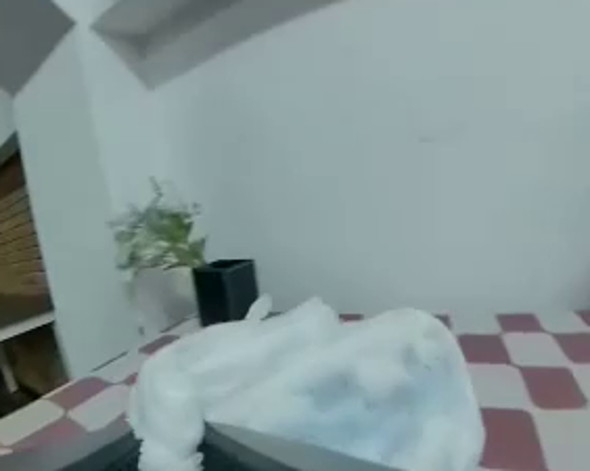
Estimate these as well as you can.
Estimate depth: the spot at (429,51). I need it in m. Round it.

That's 0.53 meters.

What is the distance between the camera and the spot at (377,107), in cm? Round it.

Approximately 58 centimeters.

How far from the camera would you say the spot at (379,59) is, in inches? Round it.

Depth: 22 inches.

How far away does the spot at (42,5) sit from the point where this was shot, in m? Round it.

It's about 0.48 meters away.

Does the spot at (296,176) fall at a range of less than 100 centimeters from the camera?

yep

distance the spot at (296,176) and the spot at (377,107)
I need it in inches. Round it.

Approximately 8 inches.

